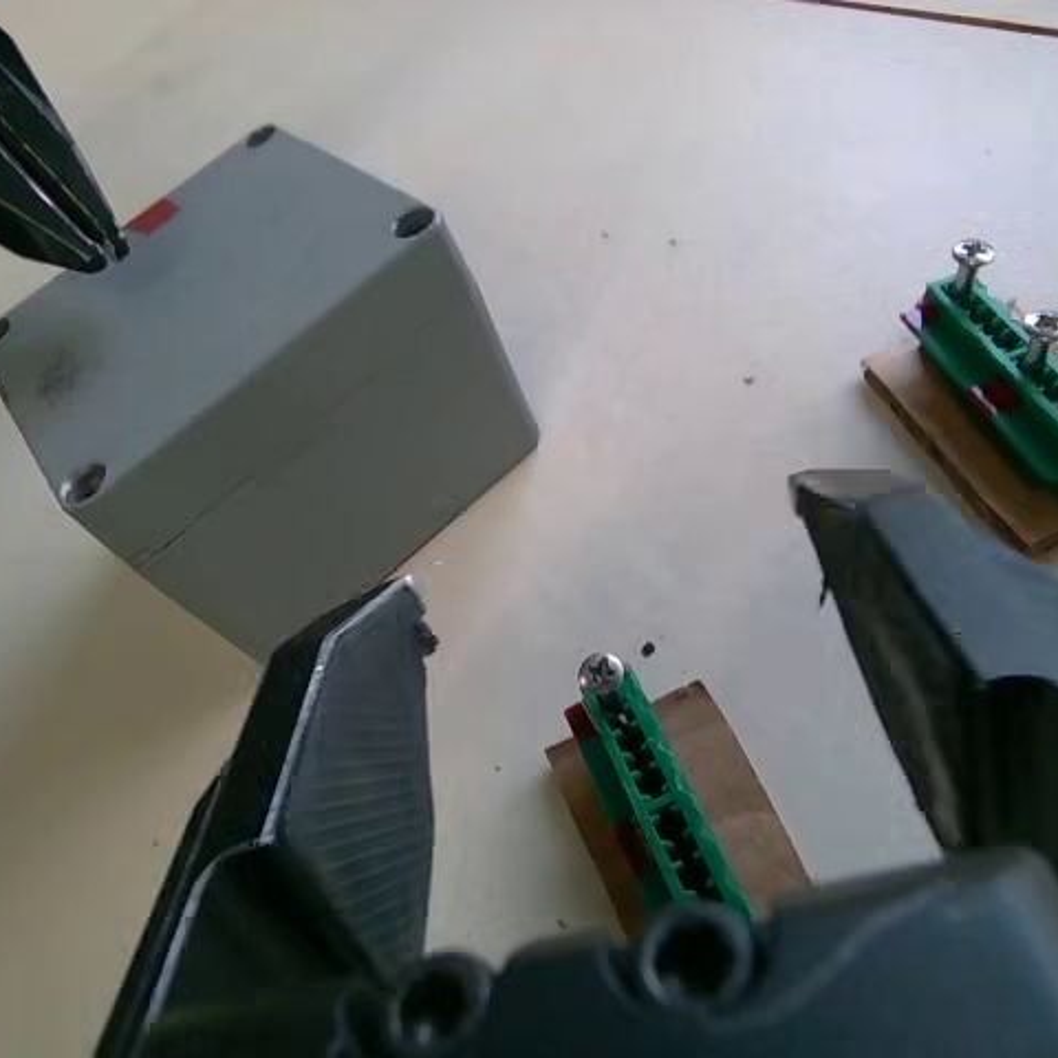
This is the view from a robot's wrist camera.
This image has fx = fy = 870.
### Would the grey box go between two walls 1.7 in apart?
nope

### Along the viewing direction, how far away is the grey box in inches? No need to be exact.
5 in

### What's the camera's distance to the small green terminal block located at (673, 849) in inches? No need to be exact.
4 in

